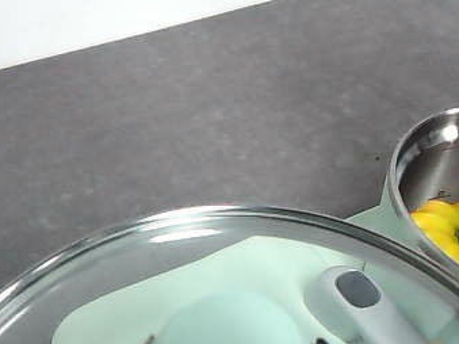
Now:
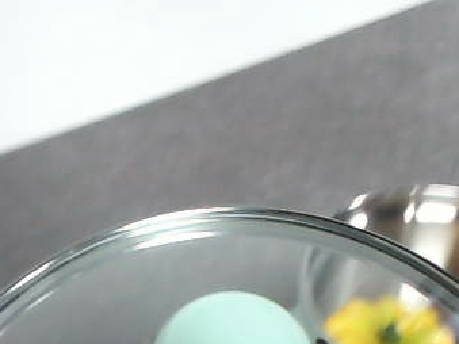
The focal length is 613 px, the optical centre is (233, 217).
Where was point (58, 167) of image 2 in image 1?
[144, 65]
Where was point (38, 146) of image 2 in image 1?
[124, 44]
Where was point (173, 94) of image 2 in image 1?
[256, 6]
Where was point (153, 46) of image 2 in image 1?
out of view
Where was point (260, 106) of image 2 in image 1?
[342, 25]
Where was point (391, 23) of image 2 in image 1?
out of view
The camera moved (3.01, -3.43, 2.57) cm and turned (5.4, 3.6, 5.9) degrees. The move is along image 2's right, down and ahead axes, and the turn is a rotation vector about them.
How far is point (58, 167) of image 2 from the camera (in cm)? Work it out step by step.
In image 1: (144, 65)
Lens distortion: small
Without the rotation = (144, 65) rotated by (-5.4, -3.6, -5.9) degrees = (94, 135)
Shift in x = 94 - 58 = 36 px
Pixels from centre = 94 - 233 = -139 px
Depth = (focal length * move right - pixels from centre * move ahead) / shift = (613 * 3.01 - (-139) * 2.57) / 36 = (1845.13 - (-357.23)) / 36 = 2202.36 / 36 = 61.2 cm
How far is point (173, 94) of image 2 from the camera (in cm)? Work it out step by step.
In image 1: (256, 6)
Lens distortion: small
Without the rotation = (256, 6) rotated by (-5.4, -3.6, -5.9) degrees = (199, 69)
Shift in x = 199 - 173 = 26 px
Pixels from centre = 199 - 233 = -34 px
Depth = (focal length * move right - pixels from centre * move ahead) / shift = (613 * 3.01 - (-34) * 2.57) / 26 = (1845.13 - (-87.38)) / 26 = 1932.51 / 26 = 74.3 cm
